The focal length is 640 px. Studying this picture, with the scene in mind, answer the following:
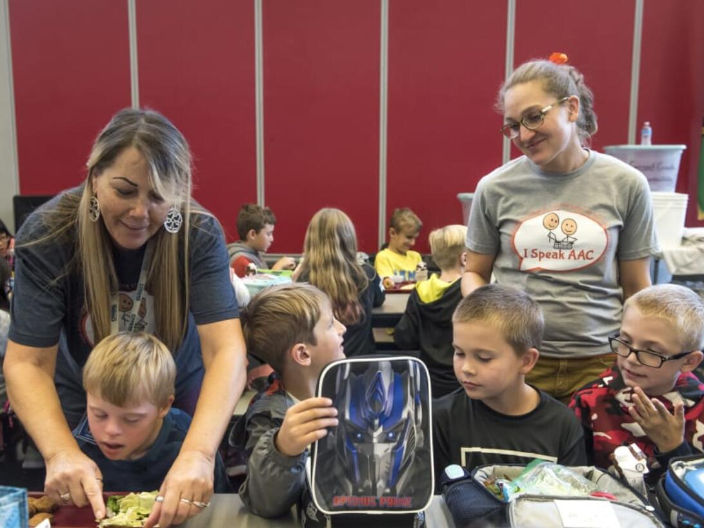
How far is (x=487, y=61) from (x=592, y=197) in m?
4.44

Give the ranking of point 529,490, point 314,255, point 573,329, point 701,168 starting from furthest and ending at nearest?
point 701,168
point 314,255
point 573,329
point 529,490

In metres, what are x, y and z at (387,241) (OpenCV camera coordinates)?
(0.34, -0.21, 6.19)

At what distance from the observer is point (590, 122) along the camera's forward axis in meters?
1.95

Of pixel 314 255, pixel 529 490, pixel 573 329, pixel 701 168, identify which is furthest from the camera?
pixel 701 168

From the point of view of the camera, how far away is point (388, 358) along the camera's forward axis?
1.16 m

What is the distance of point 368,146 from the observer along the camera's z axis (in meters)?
6.08

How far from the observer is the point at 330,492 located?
1.09 metres

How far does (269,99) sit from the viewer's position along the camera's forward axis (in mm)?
6010

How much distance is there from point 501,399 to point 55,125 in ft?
18.8

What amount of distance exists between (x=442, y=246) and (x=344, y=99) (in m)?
3.14

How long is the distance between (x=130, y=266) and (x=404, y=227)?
3.79m

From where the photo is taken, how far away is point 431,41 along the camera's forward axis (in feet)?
19.4

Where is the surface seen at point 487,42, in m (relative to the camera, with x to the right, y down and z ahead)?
(1.24, -2.03, 5.88)

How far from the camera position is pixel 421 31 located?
5893 millimetres

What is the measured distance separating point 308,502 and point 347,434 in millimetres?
155

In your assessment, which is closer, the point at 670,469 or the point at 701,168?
the point at 670,469

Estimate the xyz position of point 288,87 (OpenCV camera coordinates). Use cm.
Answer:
(-59, -164, 600)

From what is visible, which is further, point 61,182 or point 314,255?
point 61,182

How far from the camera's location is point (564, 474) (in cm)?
123

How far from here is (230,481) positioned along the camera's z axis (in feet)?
5.29

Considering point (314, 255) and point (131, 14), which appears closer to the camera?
point (314, 255)

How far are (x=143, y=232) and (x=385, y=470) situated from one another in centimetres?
70
